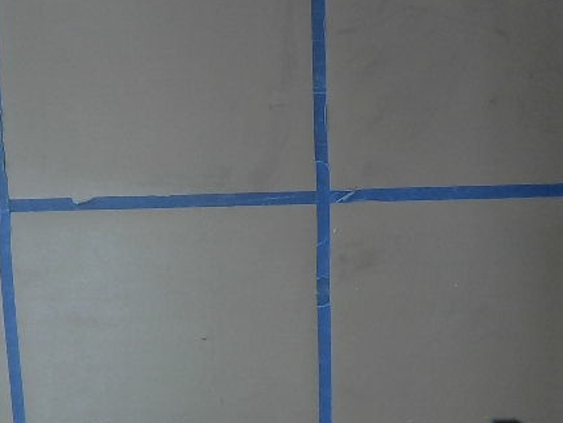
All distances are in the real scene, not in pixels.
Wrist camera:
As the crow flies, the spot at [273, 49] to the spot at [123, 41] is 11.0 centimetres.
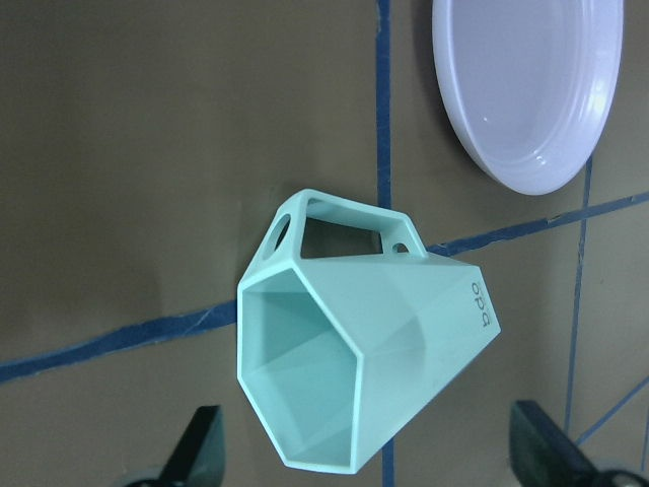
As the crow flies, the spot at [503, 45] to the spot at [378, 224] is 15.1 centimetres.
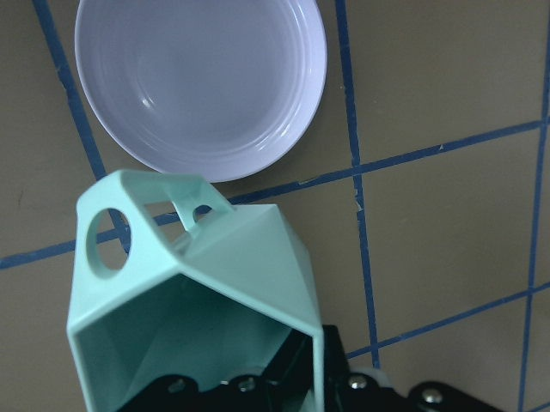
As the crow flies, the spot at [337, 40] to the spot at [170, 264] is 30.0 centimetres.
